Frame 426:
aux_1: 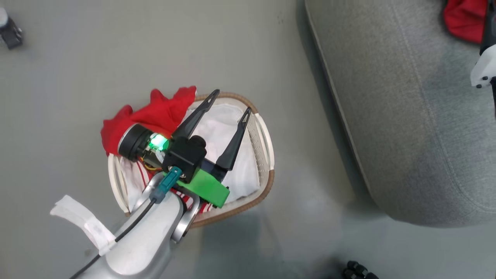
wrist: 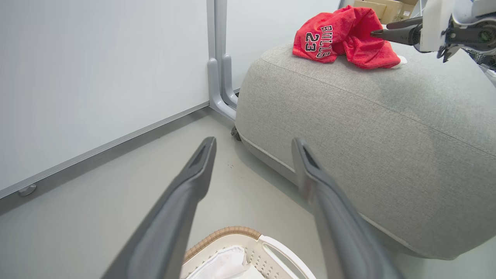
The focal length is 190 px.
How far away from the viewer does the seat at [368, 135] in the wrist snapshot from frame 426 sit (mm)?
Approx. 333 mm.

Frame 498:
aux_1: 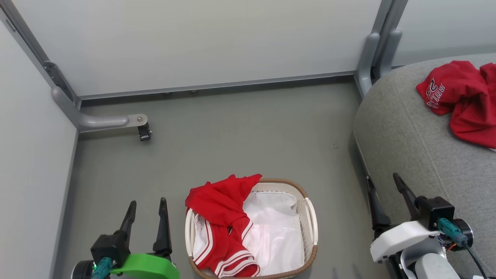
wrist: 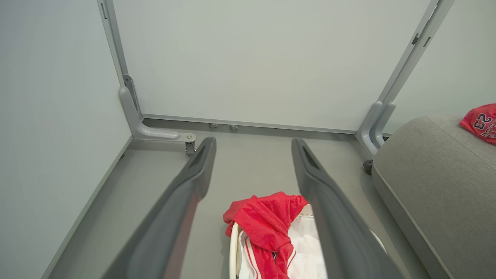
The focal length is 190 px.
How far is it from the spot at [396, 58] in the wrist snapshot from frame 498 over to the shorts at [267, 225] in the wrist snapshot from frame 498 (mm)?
Approx. 776 mm.

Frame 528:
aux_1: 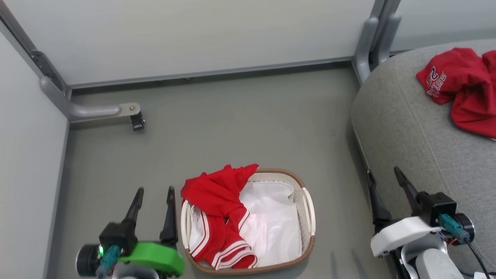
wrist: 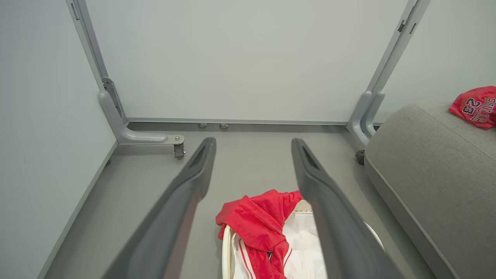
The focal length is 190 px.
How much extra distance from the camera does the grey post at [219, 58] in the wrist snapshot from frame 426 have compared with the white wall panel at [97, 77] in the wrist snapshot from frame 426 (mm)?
Approx. 252 mm.

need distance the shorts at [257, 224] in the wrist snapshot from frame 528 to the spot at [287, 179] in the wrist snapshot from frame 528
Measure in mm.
Approx. 325 mm.

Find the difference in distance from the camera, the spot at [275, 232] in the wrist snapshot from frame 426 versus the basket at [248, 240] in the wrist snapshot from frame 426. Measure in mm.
Approx. 148 mm.

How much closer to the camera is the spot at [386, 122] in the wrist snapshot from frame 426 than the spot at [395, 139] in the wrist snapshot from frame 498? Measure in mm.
285 mm.

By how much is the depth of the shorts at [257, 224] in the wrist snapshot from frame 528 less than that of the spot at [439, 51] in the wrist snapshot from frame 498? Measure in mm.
241 mm.

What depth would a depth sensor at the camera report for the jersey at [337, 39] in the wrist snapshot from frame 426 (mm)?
Approx. 356 mm.

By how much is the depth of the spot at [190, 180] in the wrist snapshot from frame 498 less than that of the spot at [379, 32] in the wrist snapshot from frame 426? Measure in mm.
252 mm.

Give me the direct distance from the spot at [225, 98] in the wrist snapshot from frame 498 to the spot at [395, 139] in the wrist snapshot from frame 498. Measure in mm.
Approx. 627 mm.

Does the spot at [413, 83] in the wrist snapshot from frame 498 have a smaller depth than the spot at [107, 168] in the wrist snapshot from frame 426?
No.

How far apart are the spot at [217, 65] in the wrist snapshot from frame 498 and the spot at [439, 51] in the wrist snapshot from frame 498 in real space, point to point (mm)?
Approx. 843 mm.

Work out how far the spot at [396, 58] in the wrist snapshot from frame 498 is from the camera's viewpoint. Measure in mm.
Approx. 691 mm.

